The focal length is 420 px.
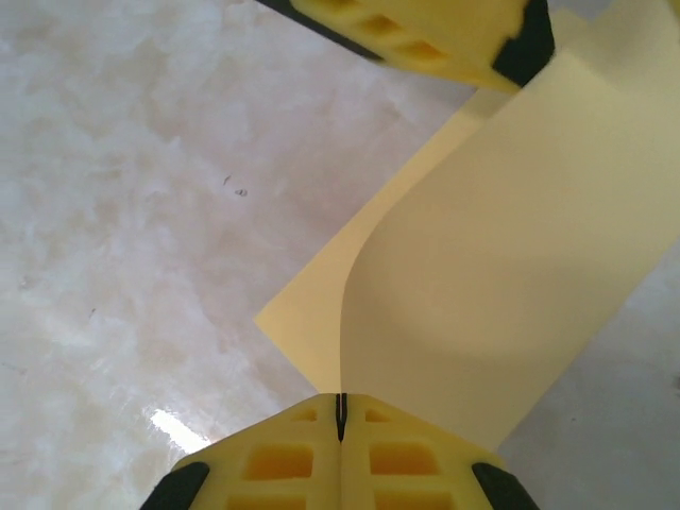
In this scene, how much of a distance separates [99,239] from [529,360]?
186mm

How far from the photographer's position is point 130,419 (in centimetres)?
16.4

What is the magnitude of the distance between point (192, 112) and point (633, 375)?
0.211m

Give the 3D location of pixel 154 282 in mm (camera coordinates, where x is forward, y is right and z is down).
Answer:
(178, -79, 10)

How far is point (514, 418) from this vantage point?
14.1 cm

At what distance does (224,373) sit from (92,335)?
0.206 feet

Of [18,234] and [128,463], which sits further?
[18,234]

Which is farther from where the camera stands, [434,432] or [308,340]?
[308,340]

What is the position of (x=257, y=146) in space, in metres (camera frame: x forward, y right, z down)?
(0.188, -0.037, -0.051)

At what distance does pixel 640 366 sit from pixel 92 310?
0.701 ft

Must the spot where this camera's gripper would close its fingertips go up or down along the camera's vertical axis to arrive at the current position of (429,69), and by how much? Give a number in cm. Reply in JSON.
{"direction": "up", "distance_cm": 8.0}

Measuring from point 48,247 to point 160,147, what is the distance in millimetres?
69

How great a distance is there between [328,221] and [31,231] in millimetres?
143

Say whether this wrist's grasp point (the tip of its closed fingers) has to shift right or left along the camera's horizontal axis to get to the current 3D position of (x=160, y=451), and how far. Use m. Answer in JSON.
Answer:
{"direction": "left", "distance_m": 0.069}

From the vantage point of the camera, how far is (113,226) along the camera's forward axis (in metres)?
0.189

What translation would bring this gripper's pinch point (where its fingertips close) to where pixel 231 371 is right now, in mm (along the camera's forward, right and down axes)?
(70, -43, 8)

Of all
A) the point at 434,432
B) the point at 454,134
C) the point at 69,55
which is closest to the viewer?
the point at 434,432

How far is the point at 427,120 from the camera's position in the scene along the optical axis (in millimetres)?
178

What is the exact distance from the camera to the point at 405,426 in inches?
2.93

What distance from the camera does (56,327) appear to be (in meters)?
0.180

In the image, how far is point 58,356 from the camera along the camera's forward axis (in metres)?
0.176

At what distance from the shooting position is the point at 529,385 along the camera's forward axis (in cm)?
14.3

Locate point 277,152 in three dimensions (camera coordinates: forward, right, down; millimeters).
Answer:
(185, -28, -48)

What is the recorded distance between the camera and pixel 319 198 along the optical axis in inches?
6.95

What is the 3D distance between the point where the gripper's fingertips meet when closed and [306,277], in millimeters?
81

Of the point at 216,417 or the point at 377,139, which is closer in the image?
the point at 216,417

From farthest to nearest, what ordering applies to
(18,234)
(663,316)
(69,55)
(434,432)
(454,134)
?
(69,55)
(18,234)
(454,134)
(663,316)
(434,432)
